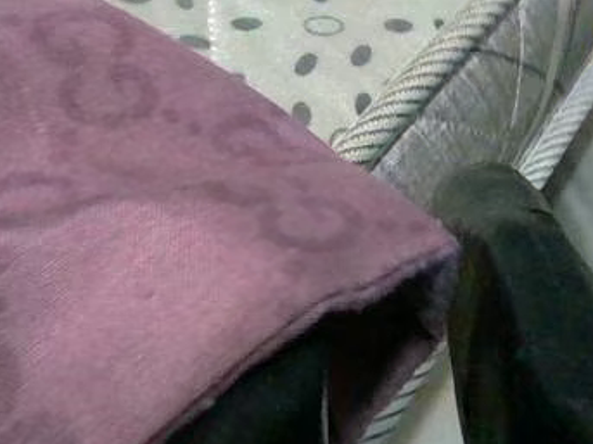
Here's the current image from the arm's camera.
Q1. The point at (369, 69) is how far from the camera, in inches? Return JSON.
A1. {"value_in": 7.7}

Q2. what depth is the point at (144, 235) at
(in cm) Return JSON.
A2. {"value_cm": 6.9}

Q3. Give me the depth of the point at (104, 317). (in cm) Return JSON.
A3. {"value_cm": 6.6}

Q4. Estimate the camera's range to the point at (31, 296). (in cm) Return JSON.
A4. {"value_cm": 7.0}

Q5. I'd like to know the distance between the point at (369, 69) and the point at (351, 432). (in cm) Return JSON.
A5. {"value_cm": 12.8}

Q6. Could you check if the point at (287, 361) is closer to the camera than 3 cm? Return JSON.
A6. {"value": false}

